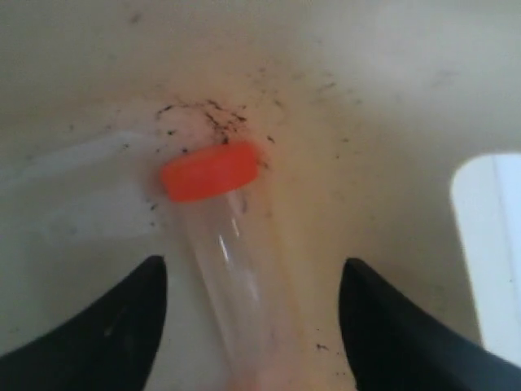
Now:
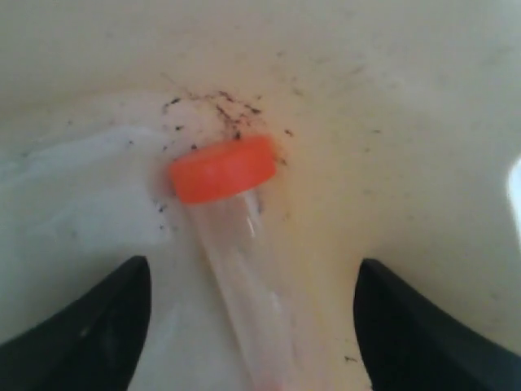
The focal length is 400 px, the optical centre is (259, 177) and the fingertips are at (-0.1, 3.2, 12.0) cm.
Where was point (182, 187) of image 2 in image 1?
[173, 187]
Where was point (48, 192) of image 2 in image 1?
[50, 191]
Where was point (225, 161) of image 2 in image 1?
[212, 164]
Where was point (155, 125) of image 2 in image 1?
[149, 130]
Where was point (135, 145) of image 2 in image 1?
[130, 148]
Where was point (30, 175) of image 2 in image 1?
[32, 177]
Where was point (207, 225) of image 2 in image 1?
[194, 222]
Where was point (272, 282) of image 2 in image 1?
[253, 277]
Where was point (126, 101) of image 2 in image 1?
[122, 108]
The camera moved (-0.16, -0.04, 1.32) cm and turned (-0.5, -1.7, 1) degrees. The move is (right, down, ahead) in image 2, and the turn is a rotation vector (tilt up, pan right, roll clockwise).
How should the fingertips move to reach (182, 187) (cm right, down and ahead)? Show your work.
In image 1: (173, 187)
Lens distortion: small
Without the rotation = (173, 187) rotated by (0.5, 1.7, -1) degrees = (186, 185)
Parallax in x = 186 - 182 = 4 px, too small to triangulate
Estimated depth: about 12.3 cm
Right of the camera = (x - centre x) * depth / focal length = (182 - 259) * 12.3 / 400 = -2.4 cm
Down from the camera = (y - centre y) * depth / focal length = (187 - 177) * 12.3 / 400 = 0.3 cm
From the fingertips = (right, down, depth) - fingertips = (-2.4, 0.3, 12.3) - (-0.1, 3.2, 12.0) = (-2.3, -2.9, 0.3) cm
Between the fingers? no
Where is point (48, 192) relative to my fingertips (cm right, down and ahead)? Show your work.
In image 1: (50, 191)
Lens distortion: small
Without the rotation = (50, 191) rotated by (0.5, 1.7, -1) degrees = (65, 191)
Parallax in x = 65 - 48 = 17 px
Pixels from centre = 65 - 259 = -194 px
Depth = (focal length * move right - pixels from centre * move ahead) / parallax = (400 * (-0.16) - (-194) * 1.32) / 17 = (-64 - (-256.08)) / 17 = 192.08 / 17 = 11.3 cm
Right of the camera = (x - centre x) * depth / focal length = (48 - 259) * 11.3 / 400 = -6.0 cm
Down from the camera = (y - centre y) * depth / focal length = (192 - 177) * 11.3 / 400 = 0.4 cm
From the fingertips = (right, down, depth) - fingertips = (-6.0, 0.4, 11.3) - (-0.1, 3.2, 12.0) = (-5.9, -2.8, -0.7) cm
Between the fingers? no
